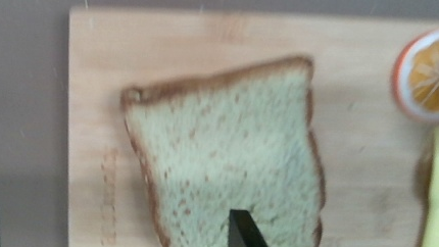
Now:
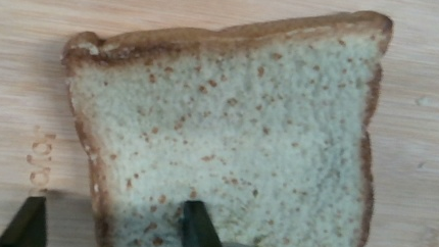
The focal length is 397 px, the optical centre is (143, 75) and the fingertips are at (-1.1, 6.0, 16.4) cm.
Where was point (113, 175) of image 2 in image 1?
[156, 170]
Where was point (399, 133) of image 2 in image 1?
[341, 128]
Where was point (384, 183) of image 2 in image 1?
[338, 164]
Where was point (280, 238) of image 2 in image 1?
[266, 204]
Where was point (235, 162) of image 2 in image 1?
[229, 156]
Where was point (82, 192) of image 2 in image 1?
[136, 184]
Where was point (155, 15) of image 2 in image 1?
[171, 70]
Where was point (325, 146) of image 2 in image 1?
[285, 141]
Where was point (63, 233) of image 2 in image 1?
[127, 213]
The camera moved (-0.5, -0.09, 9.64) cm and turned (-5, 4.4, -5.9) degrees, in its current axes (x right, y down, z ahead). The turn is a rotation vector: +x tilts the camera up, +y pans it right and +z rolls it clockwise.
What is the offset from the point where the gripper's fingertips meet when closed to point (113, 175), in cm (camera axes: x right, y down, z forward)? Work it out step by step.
Match in image 1: (156, 170)
Lens distortion: small
Corrected for the turn = (156, 170) rotated by (5, -4.4, 5.9) degrees = (118, 133)
Shift in y = 133 − 175 = -42 px
Pixels from centre = 133 − 75 = 58 px
Depth = (focal length × move down − pixels from centre × move ahead) / shift = (397 × (-0.09) − 58 × 9.64) / (-42) = (-35.73 − 559.12) / (-42) = -594.85 / (-42) = 14.2 cm
Right of the camera = (x − centre x) × depth / focal length = (113 − 143) × 14.2 / 397 = -1.1 cm
Down from the camera = (y − centre y) × depth / focal length = (175 − 75) × 14.2 / 397 = 3.6 cm
From the fingertips = (right, down, depth) − fingertips = (-1.1, 3.6, 14.2) − (-1.1, 6.0, 16.4) = (0.0, -2.4, -2.2) cm
Between the fingers? no
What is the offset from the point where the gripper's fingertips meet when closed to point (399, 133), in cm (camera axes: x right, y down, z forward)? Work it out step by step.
Match in image 1: (341, 128)
Lens distortion: small
Corrected for the turn = (341, 128) rotated by (5, -4.4, 5.9) degrees = (298, 110)
Shift in x = 298 − 399 = -101 px
Pixels from centre = 298 − 143 = 155 px
Depth = (focal length × move right − pixels from centre × move ahead) / shift = (397 × (-0.5) − 155 × 9.64) / (-101) = (-198.5 − 1494.2) / (-101) = -1692.7 / (-101) = 16.8 cm
Right of the camera = (x − centre x) × depth / focal length = (399 − 143) × 16.8 / 397 = 10.8 cm
Down from the camera = (y − centre y) × depth / focal length = (133 − 75) × 16.8 / 397 = 2.5 cm
From the fingertips = (right, down, depth) − fingertips = (10.8, 2.5, 16.8) − (-1.1, 6.0, 16.4) = (11.9, -3.5, 0.4) cm
Between the fingers? no
